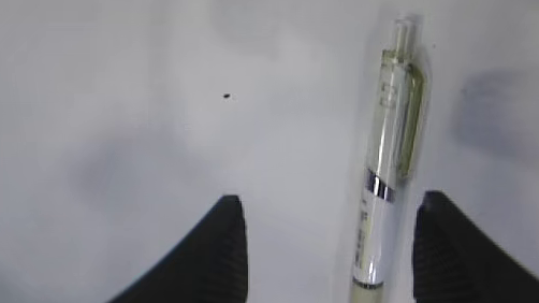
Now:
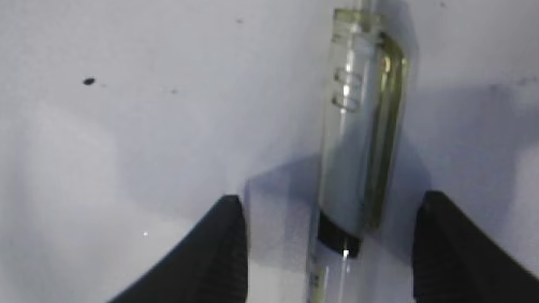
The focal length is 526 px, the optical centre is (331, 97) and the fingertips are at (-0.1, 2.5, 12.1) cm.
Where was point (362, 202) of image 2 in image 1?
[396, 166]
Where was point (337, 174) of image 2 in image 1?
[381, 147]
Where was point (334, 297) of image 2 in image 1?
[376, 228]
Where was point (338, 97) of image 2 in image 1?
[383, 100]
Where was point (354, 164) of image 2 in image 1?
[392, 141]
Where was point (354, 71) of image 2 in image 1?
[393, 85]
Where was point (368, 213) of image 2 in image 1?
[400, 174]
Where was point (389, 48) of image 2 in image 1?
[414, 73]
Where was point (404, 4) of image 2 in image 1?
[423, 48]
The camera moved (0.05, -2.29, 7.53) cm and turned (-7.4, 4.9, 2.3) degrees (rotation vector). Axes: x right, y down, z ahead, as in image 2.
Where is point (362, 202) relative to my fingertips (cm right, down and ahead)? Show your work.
Match in image 1: (396, 166)
Lens distortion: small
Corrected for the turn = (396, 166) rotated by (7.4, -4.9, -2.3) degrees = (352, 96)
Shift in y = 96 − 202 = -106 px
Pixels from centre = 96 − 97 = -1 px
Depth = (focal length × move down − pixels from centre × move ahead) / shift = (526 × (-2.29) − (-1) × 7.53) / (-106) = (-1204.54 − (-7.53)) / (-106) = -1197.01 / (-106) = 11.3 cm
Right of the camera = (x − centre x) × depth / focal length = (362 − 331) × 11.3 / 526 = 0.7 cm
Down from the camera = (y − centre y) × depth / focal length = (202 − 97) × 11.3 / 526 = 2.3 cm
Offset = (right, down, depth) − fingertips = (0.7, 2.3, 11.3) − (-0.1, 2.5, 12.1) = (0.8, -0.2, -0.8) cm
Between the fingers? yes
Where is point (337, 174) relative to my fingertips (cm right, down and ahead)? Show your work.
Match in image 1: (381, 147)
Lens distortion: small
Corrected for the turn = (381, 147) rotated by (7.4, -4.9, -2.3) degrees = (336, 78)
Shift in y = 78 − 174 = -96 px
Pixels from centre = 78 − 97 = -19 px
Depth = (focal length × move down − pixels from centre × move ahead) / shift = (526 × (-2.29) − (-19) × 7.53) / (-96) = (-1204.54 − (-143.07)) / (-96) = -1061.47 / (-96) = 11.1 cm
Right of the camera = (x − centre x) × depth / focal length = (337 − 331) × 11.1 / 526 = 0.1 cm
Down from the camera = (y − centre y) × depth / focal length = (174 − 97) × 11.1 / 526 = 1.6 cm
Offset = (right, down, depth) − fingertips = (0.1, 1.6, 11.1) − (-0.1, 2.5, 12.1) = (0.2, -0.9, -1.0) cm
Between the fingers? maybe
